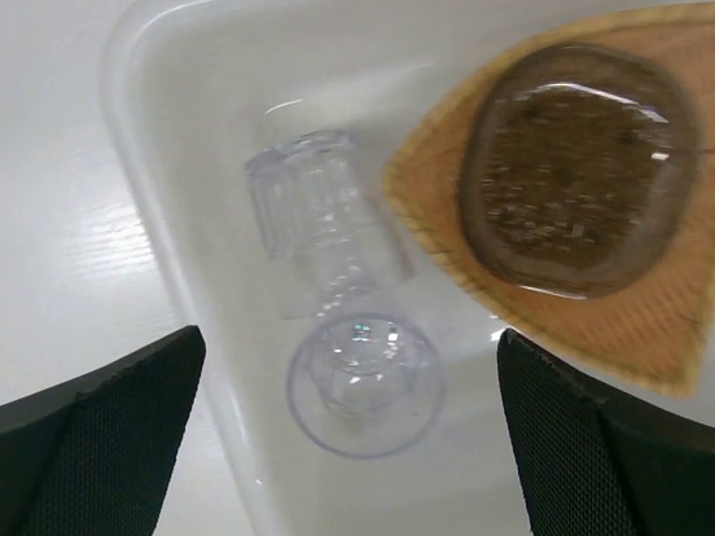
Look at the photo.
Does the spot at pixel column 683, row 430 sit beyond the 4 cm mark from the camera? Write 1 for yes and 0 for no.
1
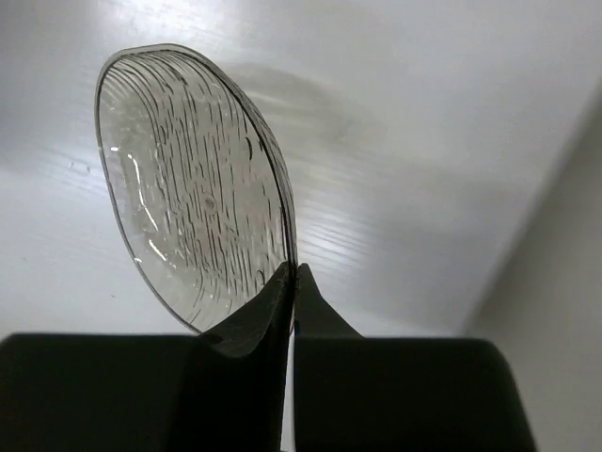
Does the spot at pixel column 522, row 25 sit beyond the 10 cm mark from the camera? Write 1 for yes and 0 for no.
1
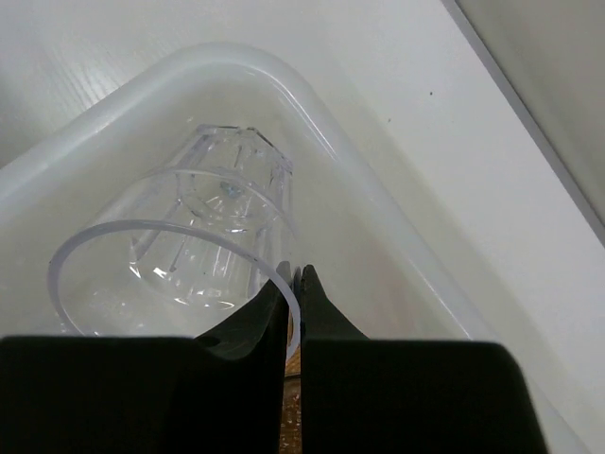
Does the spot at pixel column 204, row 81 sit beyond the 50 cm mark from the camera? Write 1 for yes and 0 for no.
0
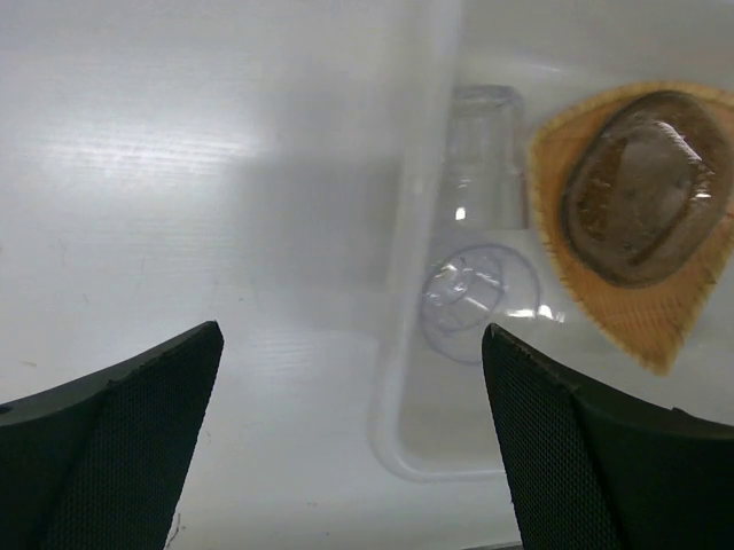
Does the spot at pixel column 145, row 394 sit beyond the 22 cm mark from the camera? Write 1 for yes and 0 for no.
0
